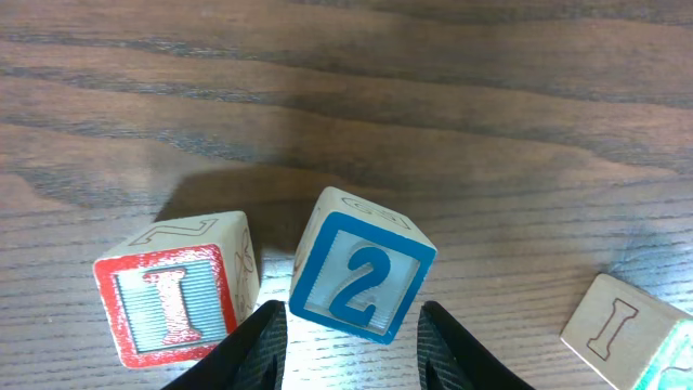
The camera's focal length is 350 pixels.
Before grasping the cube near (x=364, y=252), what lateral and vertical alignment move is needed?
right: 0.5 centimeters, then up: 2.2 centimeters
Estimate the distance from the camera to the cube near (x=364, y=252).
around 8.5 centimeters
